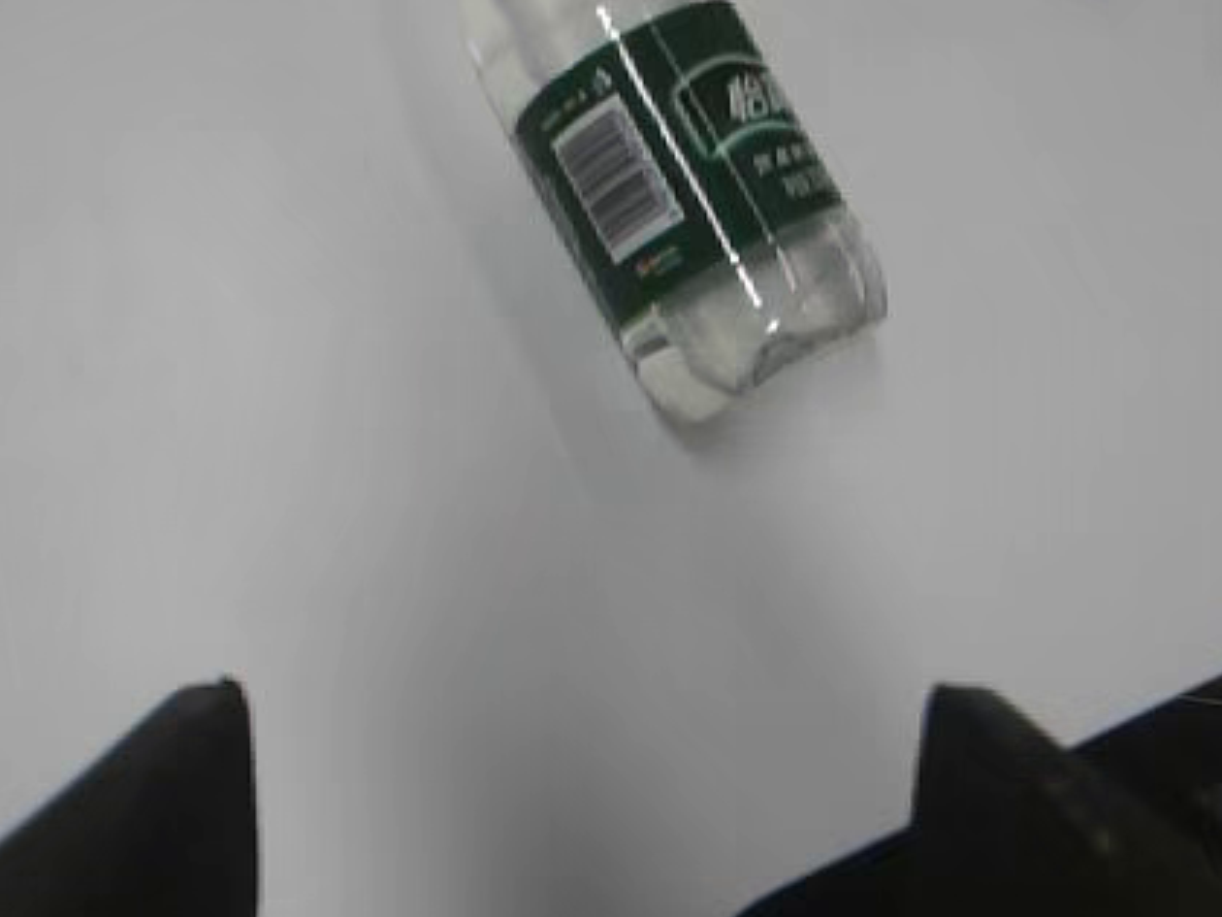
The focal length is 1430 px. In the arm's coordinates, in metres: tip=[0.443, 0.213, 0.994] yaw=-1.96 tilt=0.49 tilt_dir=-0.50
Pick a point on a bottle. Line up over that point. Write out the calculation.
Bottle: pixel (714, 240)
Spot straight below the gripper: (505, 667)
Gap right in the image: about 0.041 m
Gap up in the image: about 0.092 m
Image right, in the arm's axes = (cos(yaw), sin(yaw)) = (cos(-1.96), sin(-1.96)) = (-0.379, -0.925)
Image up, in the arm's axes = (-sin(yaw), cos(yaw)) = (0.925, -0.379)
Move = gap right * image right + gap up * image up = 0.041 * (-0.379, -0.925) + 0.092 * (0.925, -0.379) = (0.070, -0.073) m
Target = tip + move = (0.443, 0.213) + (0.070, -0.073) = (0.513, 0.140) m
Length of the move = sqrt(0.070^2 + (-0.073)^2) = 0.101 m
Lined up before moving (within 0.02 m)? 0.101 >= 0.02, so no
